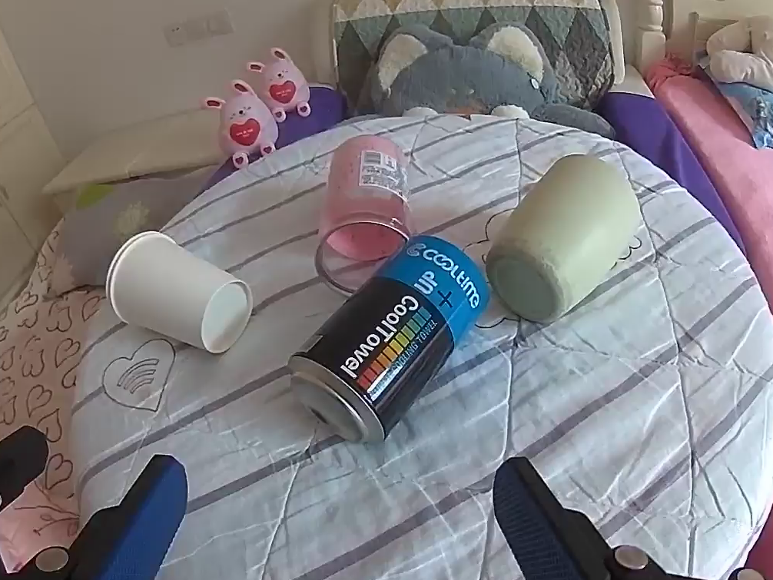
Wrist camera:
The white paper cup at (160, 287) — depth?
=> 30.9 centimetres
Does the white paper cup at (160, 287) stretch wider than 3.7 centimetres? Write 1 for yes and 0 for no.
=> 1
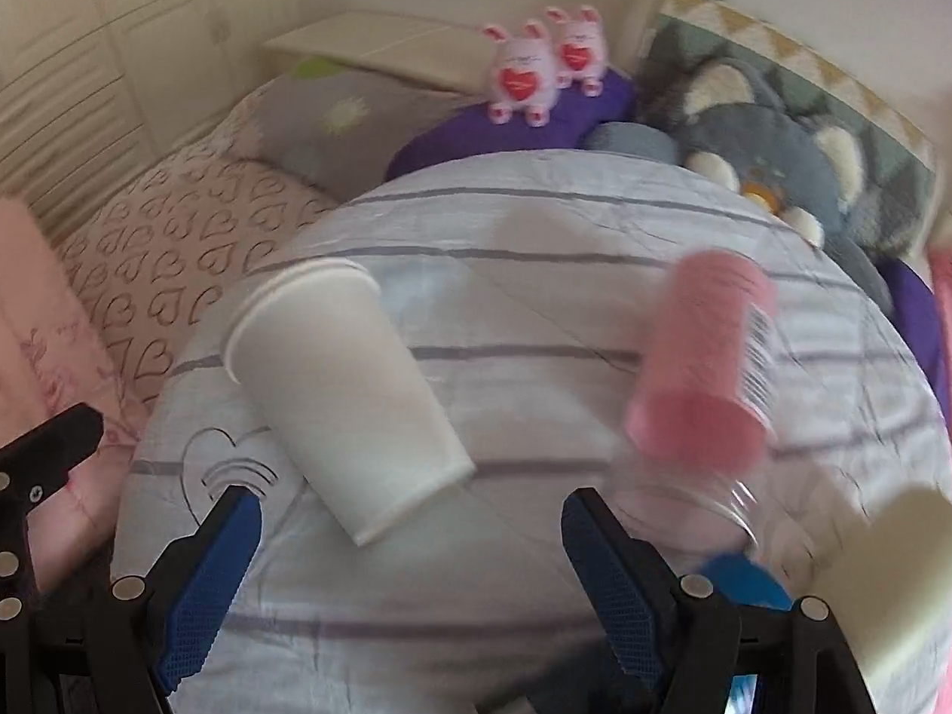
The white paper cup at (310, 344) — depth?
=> 16.1 centimetres
